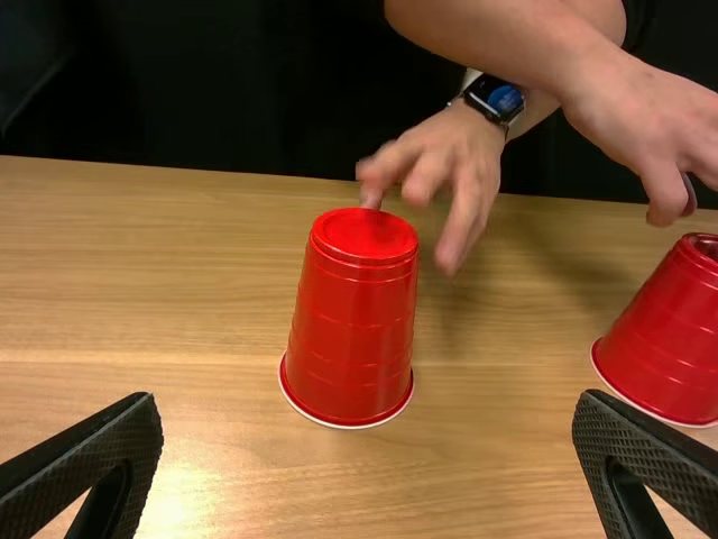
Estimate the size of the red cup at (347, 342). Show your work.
Physical span: about 13.5 cm
Opposite edges: (344, 428), (353, 209)
Span in the image = sqrt((353 - 344)^2 + (428 - 209)^2) = 219 px
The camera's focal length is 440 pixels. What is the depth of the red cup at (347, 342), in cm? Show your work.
Distance from the camera = focal length * physical span / span in the image = 440 * 13.5 / 219 = 27.1 cm
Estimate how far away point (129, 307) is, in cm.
34.0
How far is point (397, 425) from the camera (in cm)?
27.7
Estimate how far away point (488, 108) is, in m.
0.338
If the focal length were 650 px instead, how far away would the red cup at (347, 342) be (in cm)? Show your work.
Distance from the camera = focal length * physical span / span in the image = 650 * 13.5 / 219 = 40.1 cm
